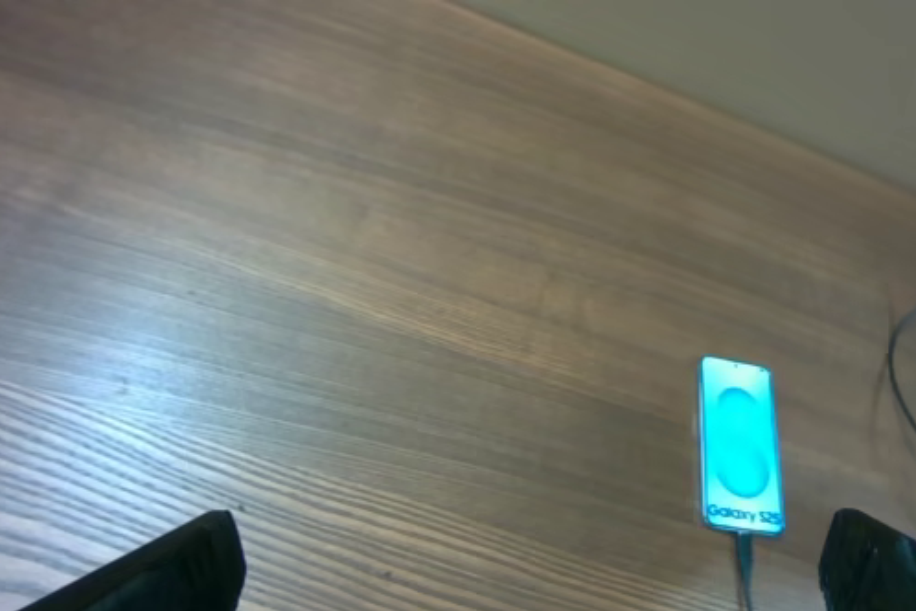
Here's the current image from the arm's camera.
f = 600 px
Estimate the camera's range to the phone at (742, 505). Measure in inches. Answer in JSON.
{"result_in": 18.6}
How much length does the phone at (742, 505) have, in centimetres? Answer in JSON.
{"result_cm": 14.4}
